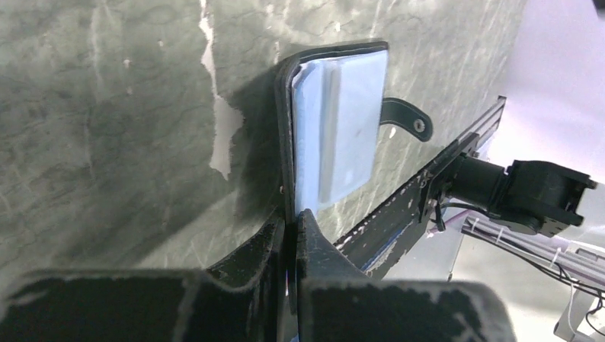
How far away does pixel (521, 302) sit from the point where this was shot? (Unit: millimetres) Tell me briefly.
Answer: Pixel (521, 302) is at a depth of 898 millimetres.
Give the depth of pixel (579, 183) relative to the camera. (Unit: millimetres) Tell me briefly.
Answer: The range from the camera to pixel (579, 183) is 364 millimetres.
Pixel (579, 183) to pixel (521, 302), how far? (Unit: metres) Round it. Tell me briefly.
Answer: The Euclidean distance from pixel (579, 183) to pixel (521, 302) measures 0.71 metres.
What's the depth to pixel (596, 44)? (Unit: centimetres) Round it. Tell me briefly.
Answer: Along the camera's viewing axis, pixel (596, 44) is 52 centimetres out.
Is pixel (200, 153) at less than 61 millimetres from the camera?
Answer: No.
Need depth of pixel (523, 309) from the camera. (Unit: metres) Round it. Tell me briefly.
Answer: Pixel (523, 309) lies at roughly 0.89 metres from the camera.
